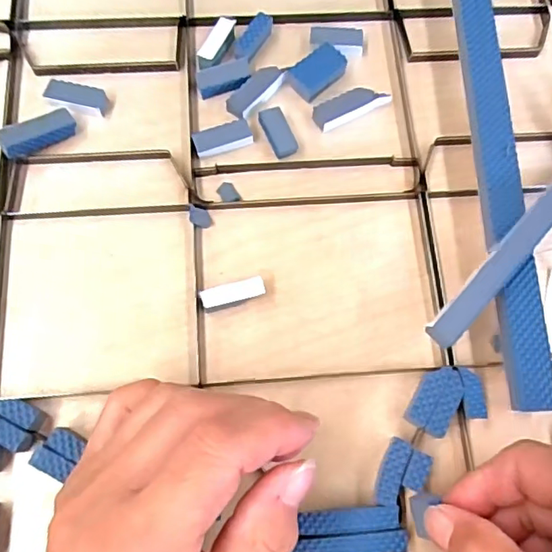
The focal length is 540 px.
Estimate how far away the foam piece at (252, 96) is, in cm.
28.1
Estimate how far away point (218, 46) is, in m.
0.283
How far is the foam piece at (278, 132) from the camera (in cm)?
27.7
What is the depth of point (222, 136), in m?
0.273
